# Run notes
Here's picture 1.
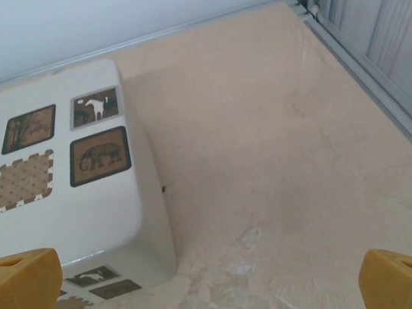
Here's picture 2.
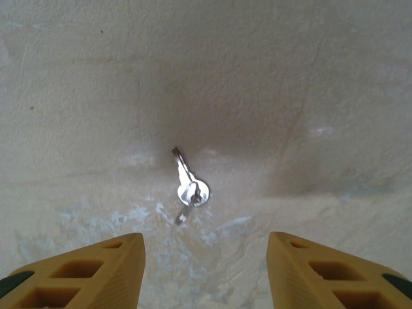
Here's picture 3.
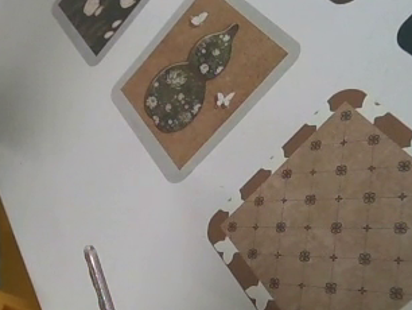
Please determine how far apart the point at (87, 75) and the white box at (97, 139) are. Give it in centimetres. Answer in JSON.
{"estimate_cm": 2.3}
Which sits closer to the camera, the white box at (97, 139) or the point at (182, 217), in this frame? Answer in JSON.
{"estimate": "point at (182, 217)"}
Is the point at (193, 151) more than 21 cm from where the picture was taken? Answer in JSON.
{"estimate": false}
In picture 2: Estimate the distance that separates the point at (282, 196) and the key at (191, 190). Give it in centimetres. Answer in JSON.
{"estimate_cm": 4.0}
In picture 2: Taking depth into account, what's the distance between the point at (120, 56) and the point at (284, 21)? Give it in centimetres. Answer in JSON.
{"estimate_cm": 5.6}
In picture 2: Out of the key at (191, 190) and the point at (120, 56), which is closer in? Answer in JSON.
{"estimate": "point at (120, 56)"}
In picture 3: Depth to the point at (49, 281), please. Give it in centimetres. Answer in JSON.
{"estimate_cm": 13.1}
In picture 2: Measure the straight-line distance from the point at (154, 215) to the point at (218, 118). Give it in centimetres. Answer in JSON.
{"estimate_cm": 6.0}
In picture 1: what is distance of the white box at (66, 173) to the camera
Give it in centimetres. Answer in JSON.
{"estimate_cm": 18.8}
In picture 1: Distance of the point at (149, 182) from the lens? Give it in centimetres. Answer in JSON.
{"estimate_cm": 21.0}
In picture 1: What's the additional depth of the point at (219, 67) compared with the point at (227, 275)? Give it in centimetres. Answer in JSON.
{"estimate_cm": 14.6}
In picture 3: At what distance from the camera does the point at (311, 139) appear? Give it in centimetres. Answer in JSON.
{"estimate_cm": 9.6}
